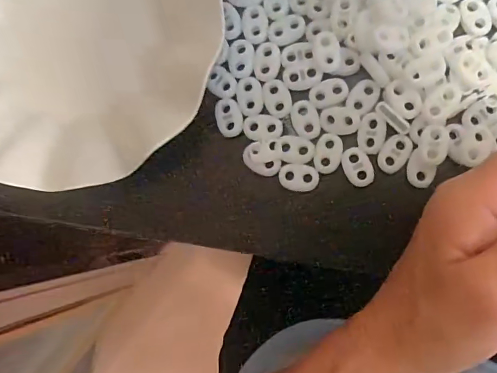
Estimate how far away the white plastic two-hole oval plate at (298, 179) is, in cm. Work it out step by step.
Edge pixels: (278, 178), (319, 178)
Physical span ~ 2.3 cm
Span in the image = 319 - 278 = 41 px
Focal length ~ 430 px
Distance from the camera = focal length * physical span / span in the image = 430 * 2.3 / 41 = 24.1 cm
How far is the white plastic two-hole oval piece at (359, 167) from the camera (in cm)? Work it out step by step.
Edge pixels: (348, 148), (366, 186)
Physical span ~ 2.3 cm
Span in the image = sqrt((366 - 348)**2 + (186 - 148)**2) = 42 px
Distance from the camera = focal length * physical span / span in the image = 430 * 2.3 / 42 = 23.5 cm
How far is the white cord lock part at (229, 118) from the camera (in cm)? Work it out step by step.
Edge pixels: (229, 98), (229, 137)
Physical span ~ 2.2 cm
Span in the image = 137 - 98 = 39 px
Distance from the camera = focal length * physical span / span in the image = 430 * 2.2 / 39 = 24.3 cm
